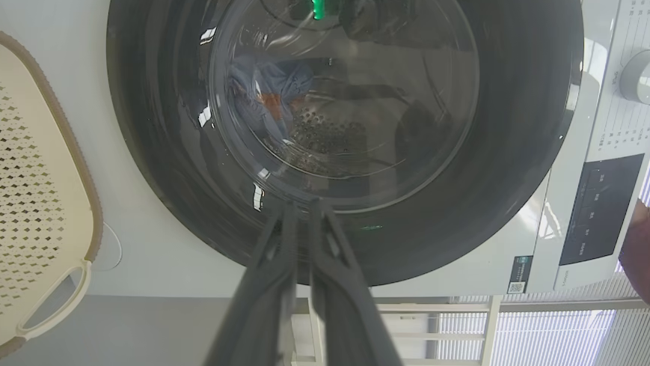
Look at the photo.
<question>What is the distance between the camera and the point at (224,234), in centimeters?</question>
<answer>45.7 cm.</answer>
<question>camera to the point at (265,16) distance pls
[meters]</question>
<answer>0.383 m.</answer>
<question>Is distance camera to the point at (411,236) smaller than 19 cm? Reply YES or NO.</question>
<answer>NO.</answer>
